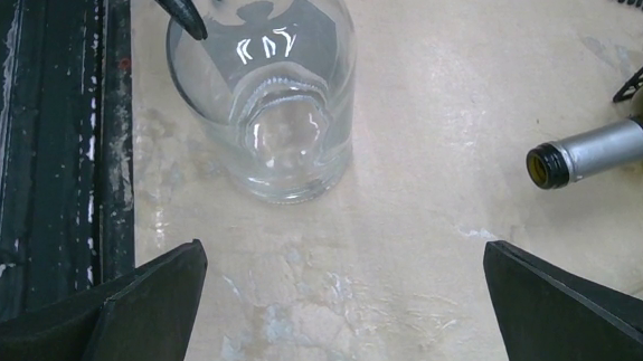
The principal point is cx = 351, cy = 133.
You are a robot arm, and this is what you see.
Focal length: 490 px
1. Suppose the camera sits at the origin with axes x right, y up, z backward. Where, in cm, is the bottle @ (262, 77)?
-3.9, 2.4, -21.4
